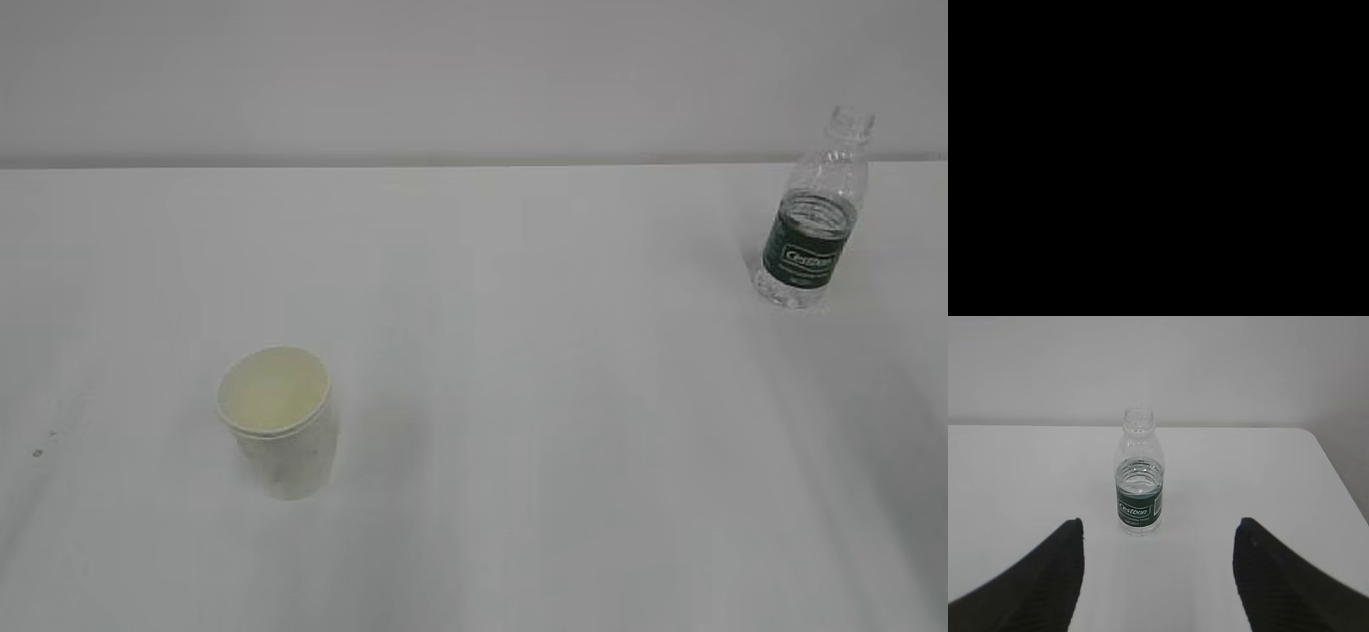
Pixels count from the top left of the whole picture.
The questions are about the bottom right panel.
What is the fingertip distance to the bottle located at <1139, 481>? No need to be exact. About 0.25 metres
